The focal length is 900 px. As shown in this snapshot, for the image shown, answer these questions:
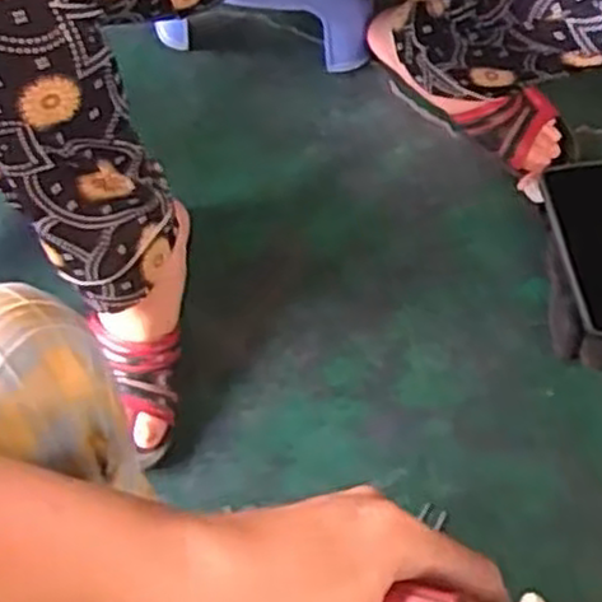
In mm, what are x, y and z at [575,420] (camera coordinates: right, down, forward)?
(239, 100, 826)

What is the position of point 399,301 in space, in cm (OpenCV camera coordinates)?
(9.2, -0.3, 87.0)

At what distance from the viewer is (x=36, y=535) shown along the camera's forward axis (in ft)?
1.184

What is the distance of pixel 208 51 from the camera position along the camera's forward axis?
0.987 m

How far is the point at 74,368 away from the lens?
1.483 feet

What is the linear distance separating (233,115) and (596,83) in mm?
386

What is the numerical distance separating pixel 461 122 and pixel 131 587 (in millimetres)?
669

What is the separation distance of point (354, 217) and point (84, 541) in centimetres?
59.8

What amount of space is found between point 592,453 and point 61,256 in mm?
480

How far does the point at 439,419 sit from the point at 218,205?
0.299 m

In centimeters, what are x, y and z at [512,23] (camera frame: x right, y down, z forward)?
(17.3, -22.7, 72.2)

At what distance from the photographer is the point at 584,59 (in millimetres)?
757

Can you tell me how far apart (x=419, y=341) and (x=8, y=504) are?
1.781ft

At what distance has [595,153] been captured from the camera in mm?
926

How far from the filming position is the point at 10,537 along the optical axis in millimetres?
363

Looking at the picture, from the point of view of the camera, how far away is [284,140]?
94.3cm

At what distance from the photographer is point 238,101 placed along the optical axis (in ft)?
3.153

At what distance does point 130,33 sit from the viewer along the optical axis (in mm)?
968
